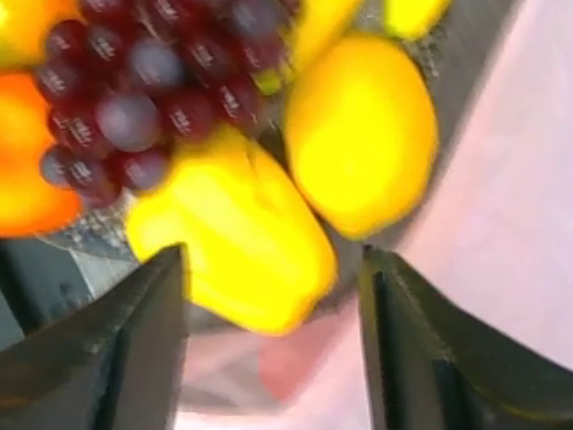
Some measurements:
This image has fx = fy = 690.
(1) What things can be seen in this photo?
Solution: A bunch of dark grapes, several yellow and orange fruits, a pale pink surface and two black gripper fingers.
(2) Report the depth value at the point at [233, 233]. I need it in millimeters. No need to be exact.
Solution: I'd say 277 mm.
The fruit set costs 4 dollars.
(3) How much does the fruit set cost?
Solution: 4 dollars
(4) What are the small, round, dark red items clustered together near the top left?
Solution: Grapes
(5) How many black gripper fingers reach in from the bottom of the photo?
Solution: Two
